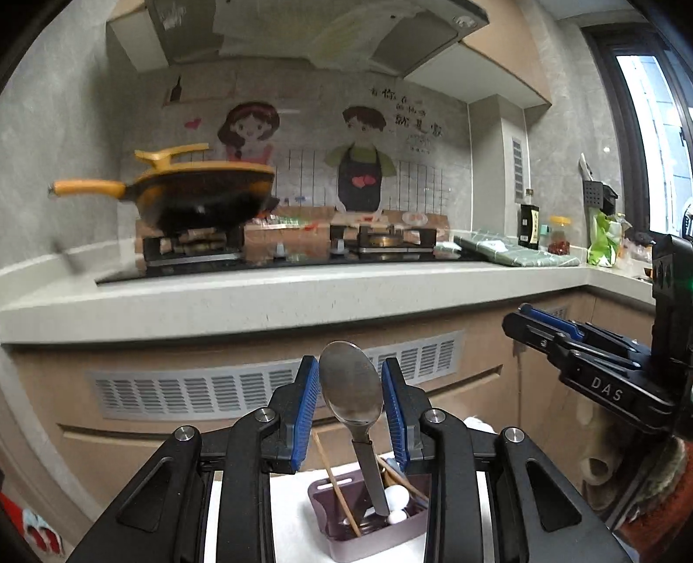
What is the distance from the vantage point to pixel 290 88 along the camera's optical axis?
2.418ft

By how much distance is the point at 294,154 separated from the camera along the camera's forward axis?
80.1 centimetres

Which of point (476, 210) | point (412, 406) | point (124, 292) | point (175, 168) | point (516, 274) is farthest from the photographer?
point (476, 210)

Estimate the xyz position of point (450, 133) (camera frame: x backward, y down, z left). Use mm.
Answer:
(-975, -645, -445)

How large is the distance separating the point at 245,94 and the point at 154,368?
0.86m

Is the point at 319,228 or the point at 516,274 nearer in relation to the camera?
the point at 516,274

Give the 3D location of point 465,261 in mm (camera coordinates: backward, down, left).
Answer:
(-458, -38, -218)

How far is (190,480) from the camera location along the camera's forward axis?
4.9cm

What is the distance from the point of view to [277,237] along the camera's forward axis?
804 millimetres

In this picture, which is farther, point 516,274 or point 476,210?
point 476,210

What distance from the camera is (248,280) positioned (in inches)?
10.48

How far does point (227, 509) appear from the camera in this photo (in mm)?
41

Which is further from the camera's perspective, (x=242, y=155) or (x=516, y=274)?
(x=242, y=155)

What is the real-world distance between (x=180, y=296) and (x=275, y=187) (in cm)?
65.1

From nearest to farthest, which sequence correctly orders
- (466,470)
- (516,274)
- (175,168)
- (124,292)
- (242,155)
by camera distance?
(466,470) → (124,292) → (175,168) → (516,274) → (242,155)

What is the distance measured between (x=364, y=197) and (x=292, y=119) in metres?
0.38

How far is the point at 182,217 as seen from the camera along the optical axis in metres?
0.41

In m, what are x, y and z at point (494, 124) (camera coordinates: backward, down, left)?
(-0.869, -0.673, -0.619)

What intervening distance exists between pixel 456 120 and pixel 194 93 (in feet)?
3.45

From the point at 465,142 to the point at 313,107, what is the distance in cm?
68.6

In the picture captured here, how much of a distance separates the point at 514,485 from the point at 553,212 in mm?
1195

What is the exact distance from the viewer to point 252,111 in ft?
2.35

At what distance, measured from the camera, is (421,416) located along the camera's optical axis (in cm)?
7.8
